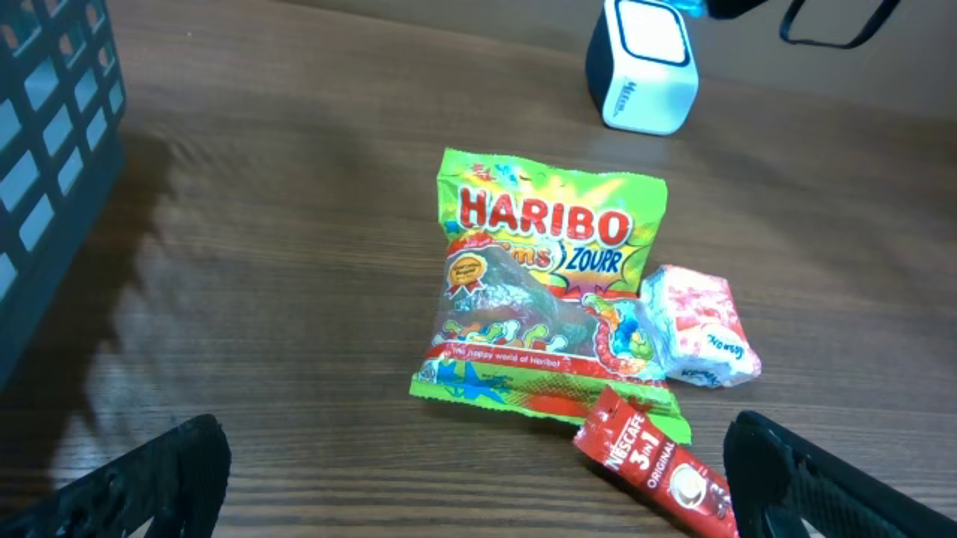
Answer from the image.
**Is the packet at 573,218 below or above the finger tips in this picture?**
The packet at 573,218 appears above the finger tips in the picture.

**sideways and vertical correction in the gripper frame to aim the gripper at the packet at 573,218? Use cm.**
You'd move 6 cm to the right and 3 cm down.

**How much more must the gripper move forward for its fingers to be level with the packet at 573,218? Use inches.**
About 8 in along the axis.

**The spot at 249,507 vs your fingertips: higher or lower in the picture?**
In the picture, the spot at 249,507 appears lower than the fingertips.

